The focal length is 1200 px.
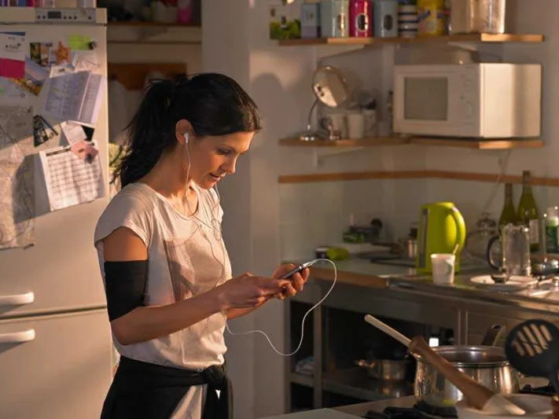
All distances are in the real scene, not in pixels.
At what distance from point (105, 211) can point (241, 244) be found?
218 centimetres

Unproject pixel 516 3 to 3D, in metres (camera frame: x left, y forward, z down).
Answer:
(-0.87, 4.44, -0.76)

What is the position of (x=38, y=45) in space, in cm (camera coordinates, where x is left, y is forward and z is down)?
(77, 381, -52)

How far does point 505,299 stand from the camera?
3.78 m

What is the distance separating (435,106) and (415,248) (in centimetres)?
57

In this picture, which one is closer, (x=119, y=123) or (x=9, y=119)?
(x=9, y=119)

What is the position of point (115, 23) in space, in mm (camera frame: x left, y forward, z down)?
(733, 5337, -828)

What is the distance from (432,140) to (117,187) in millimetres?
1178

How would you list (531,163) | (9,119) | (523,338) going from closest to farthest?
(523,338)
(9,119)
(531,163)

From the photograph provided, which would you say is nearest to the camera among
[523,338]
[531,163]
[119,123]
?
[523,338]

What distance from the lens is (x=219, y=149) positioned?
248 centimetres

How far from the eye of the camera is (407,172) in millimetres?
4947

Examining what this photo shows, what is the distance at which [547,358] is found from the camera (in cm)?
179

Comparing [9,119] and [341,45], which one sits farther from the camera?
[341,45]

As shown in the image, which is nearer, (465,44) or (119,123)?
(465,44)

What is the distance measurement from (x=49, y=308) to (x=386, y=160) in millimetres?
1656

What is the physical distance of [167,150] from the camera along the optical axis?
2.50 m

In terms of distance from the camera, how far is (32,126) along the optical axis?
12.5ft

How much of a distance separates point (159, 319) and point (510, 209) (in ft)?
7.79

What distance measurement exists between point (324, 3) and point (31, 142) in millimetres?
1288

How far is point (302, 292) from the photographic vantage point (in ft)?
14.6

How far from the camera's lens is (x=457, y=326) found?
393cm

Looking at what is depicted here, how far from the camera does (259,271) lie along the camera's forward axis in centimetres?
458
